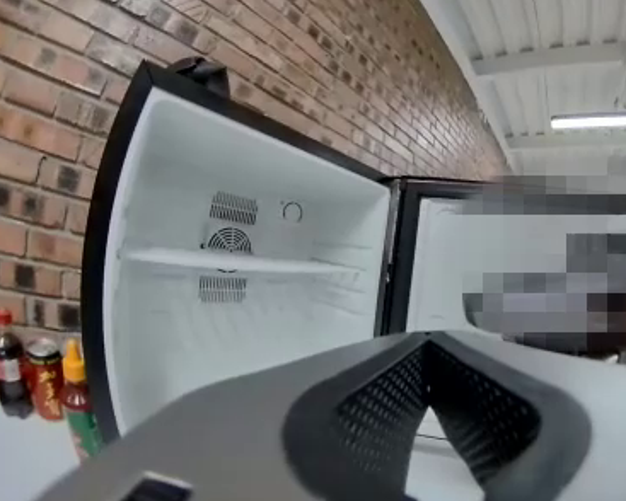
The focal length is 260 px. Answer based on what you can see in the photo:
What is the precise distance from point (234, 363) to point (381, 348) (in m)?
0.51

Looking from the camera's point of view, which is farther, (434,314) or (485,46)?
(485,46)

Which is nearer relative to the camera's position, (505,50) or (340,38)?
(340,38)

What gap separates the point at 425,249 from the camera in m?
0.39

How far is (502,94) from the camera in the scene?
1.87 metres

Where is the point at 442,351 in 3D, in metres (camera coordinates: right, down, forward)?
(0.047, 0.042, 0.091)

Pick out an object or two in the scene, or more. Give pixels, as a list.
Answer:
- dark bottle (7, 362)
- yellow-capped bottle (74, 399)
- white fridge (249, 270)

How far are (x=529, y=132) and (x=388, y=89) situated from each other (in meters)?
2.97

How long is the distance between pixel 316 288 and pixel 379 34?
1.03 metres

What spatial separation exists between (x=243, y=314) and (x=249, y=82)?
0.54 meters

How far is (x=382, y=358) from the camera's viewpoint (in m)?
0.09

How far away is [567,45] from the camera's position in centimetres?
93.5

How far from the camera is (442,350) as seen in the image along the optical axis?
9.1 cm

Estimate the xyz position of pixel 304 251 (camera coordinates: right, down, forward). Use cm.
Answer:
(-1.9, 0.2, 59.1)

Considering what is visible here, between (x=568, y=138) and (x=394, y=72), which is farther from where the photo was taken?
(x=568, y=138)

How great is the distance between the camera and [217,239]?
0.48 m

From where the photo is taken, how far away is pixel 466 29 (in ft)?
4.36

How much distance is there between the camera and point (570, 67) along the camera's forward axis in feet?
3.27
